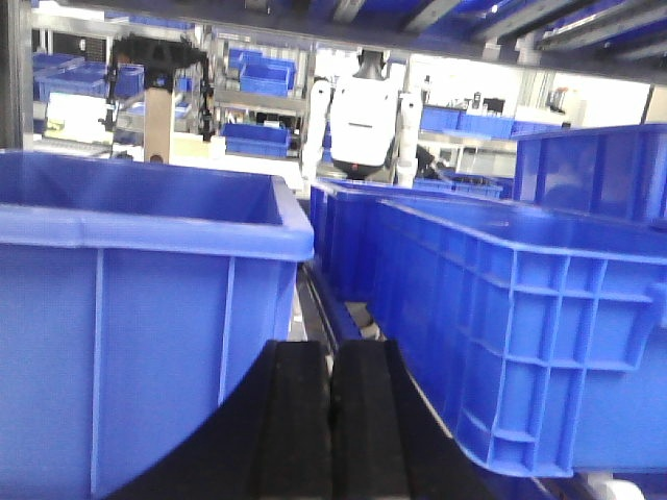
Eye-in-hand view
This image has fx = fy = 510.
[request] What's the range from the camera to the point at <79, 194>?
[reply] ~687 millimetres.
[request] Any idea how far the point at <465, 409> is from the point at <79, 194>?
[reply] ~551 millimetres.
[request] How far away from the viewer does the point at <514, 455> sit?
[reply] ~364 millimetres.
